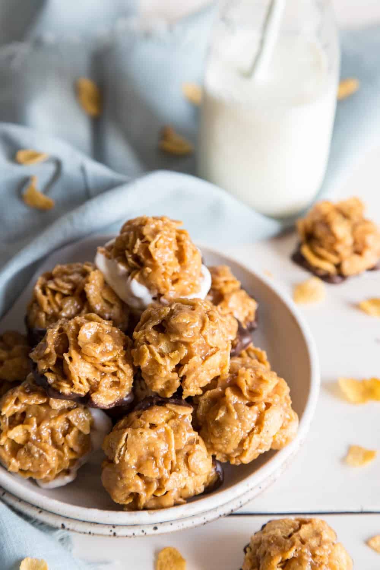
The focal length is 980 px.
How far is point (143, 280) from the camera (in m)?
0.418
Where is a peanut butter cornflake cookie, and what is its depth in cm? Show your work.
Location: (157, 458)
Endpoints: (105, 487), (198, 435)
Size in the image = sqrt((198 - 105)^2 + (487 - 435)^2) = 107 px
Real size ≈ 4.2 cm
Depth = focal length * real size / size in the image = 980 * 4.2 / 107 = 38.5 cm
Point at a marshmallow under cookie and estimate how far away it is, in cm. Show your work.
Location: (136, 288)
Endpoints: (97, 266), (206, 294)
Size in the image = sqrt((206 - 97)^2 + (294 - 266)^2) = 113 px
Real size ≈ 4.9 cm
Depth = focal length * real size / size in the image = 980 * 4.9 / 113 = 42.5 cm
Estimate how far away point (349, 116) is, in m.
0.605
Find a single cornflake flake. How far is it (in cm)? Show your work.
Location: (89, 96)
Endpoints: (81, 77), (97, 116)
Size in the image = sqrt((97 - 81)^2 + (116 - 77)^2) = 42 px
Real size ≈ 2.7 cm
Depth = focal length * real size / size in the image = 980 * 2.7 / 42 = 63.0 cm
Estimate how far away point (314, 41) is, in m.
0.553
